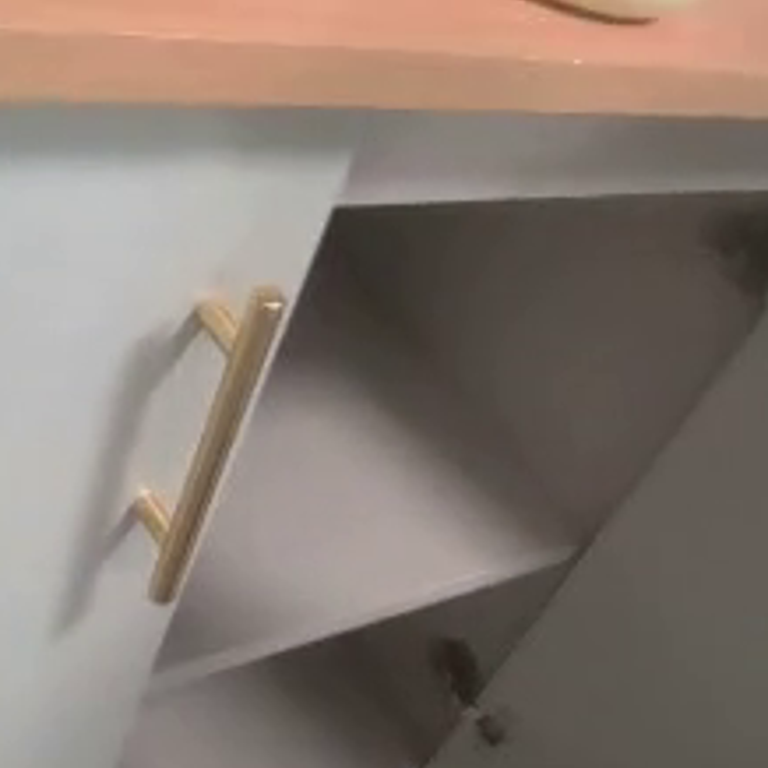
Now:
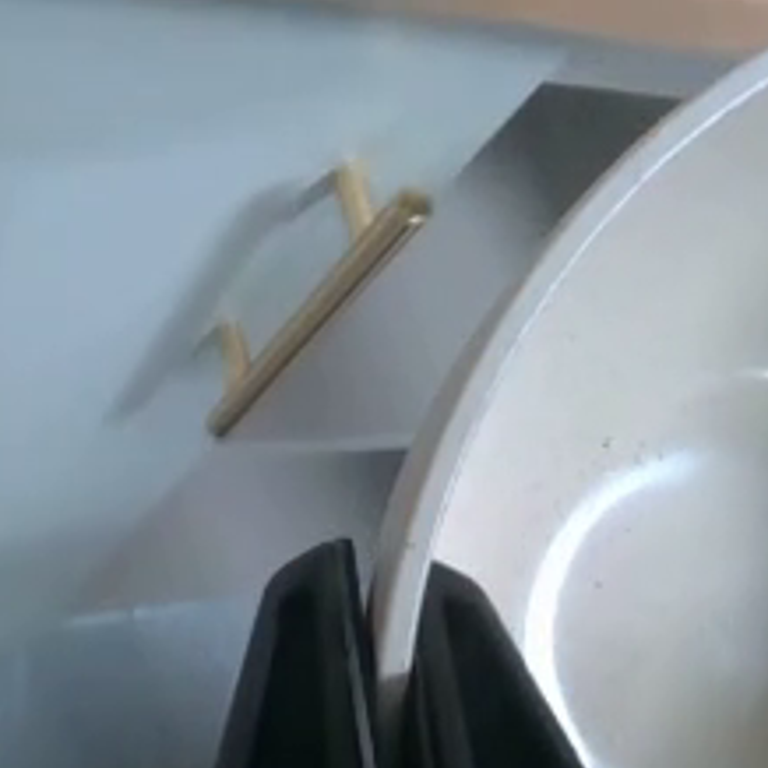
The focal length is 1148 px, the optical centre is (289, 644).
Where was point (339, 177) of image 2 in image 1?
[202, 314]
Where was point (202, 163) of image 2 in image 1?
[84, 313]
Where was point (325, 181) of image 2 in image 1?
[191, 320]
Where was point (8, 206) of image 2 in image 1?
out of view
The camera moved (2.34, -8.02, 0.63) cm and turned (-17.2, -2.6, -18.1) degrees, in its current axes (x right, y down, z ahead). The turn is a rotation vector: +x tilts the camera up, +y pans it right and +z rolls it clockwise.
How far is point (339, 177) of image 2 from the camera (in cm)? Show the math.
Same point in image 1: (202, 314)
Lens distortion: small
Without the rotation = (202, 314) rotated by (17.2, 2.6, 18.1) degrees = (427, -106)
Disparity in y = -106 − 177 = -283 px
Pixels from centre = -106 − 644 = -750 px
Depth = (focal length × move down − pixels from centre × move ahead) / disparity = (1148 × (-8.02) − (-750) × 0.63) / (-283) = (-9206.96 − (-472.5)) / (-283) = -8734.46 / (-283) = 30.9 cm
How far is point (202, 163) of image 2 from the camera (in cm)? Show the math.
Same point in image 1: (84, 313)
Lens distortion: small
Without the rotation = (84, 313) rotated by (17.2, 2.6, 18.1) degrees = (299, -150)
Disparity in y = -150 − 163 = -313 px
Pixels from centre = -150 − 644 = -794 px
Depth = (focal length × move down − pixels from centre × move ahead) / disparity = (1148 × (-8.02) − (-794) × 0.63) / (-313) = (-9206.96 − (-500.22)) / (-313) = -8706.74 / (-313) = 27.8 cm
